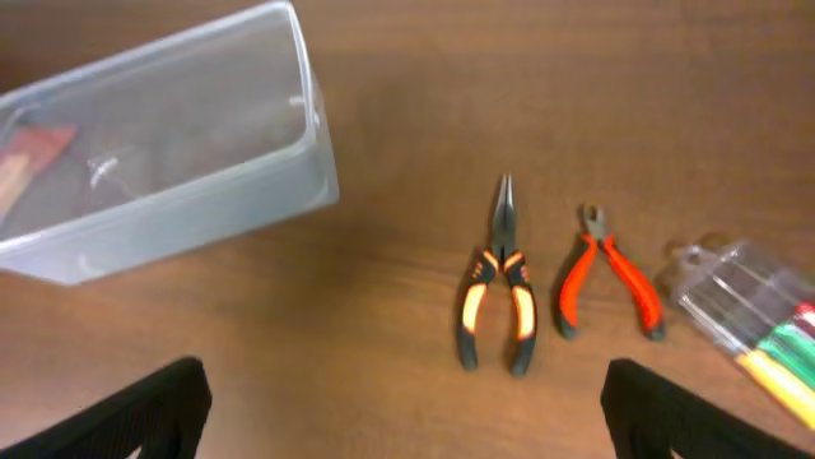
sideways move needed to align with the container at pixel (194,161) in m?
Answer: About 0.235m left.
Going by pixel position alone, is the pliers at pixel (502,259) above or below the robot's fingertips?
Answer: In the 2D image, the pliers at pixel (502,259) is above the robot's fingertips.
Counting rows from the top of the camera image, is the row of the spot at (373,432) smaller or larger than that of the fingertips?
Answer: The row number is larger for the spot at (373,432).
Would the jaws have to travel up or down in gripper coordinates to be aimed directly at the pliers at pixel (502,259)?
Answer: Move down.
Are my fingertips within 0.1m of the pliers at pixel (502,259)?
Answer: no
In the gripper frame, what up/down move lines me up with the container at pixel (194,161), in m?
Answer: Move 0.051m down.
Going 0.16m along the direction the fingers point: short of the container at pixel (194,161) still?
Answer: yes
